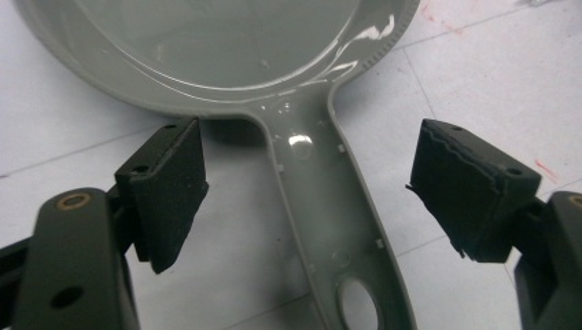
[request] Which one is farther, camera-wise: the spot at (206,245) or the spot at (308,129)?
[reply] the spot at (206,245)
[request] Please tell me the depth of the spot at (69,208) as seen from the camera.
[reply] 6.7 cm
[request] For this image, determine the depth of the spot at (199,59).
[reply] 13.2 cm
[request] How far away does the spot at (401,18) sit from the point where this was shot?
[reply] 12.9 cm
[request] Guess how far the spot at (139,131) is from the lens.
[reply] 13.3 cm
